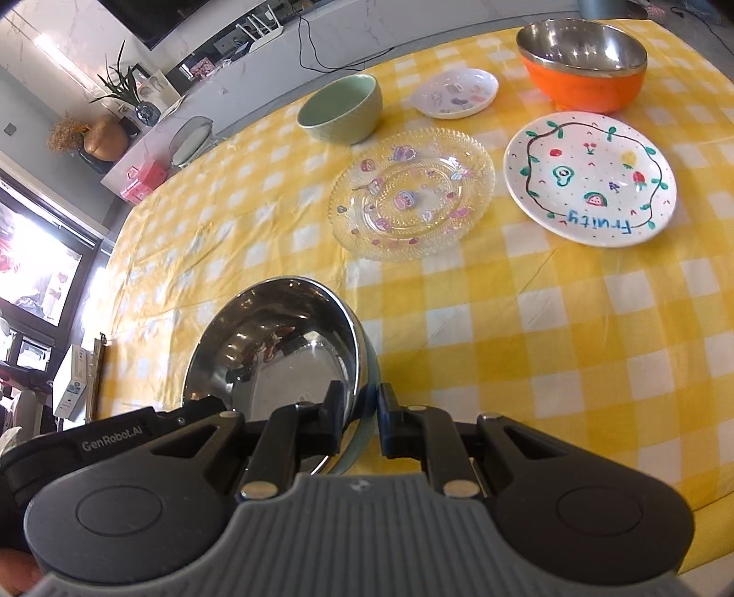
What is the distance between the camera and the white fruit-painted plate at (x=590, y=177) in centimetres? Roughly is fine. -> 21 centimetres
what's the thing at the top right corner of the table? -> an orange bowl with a metal inside
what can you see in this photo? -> a table with a yellow checkered cloth, some bowls and plates on it, a black gripper in front, and a plant in the background.
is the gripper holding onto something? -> yes, it's got a shiny metal bowl tipped up on its side.
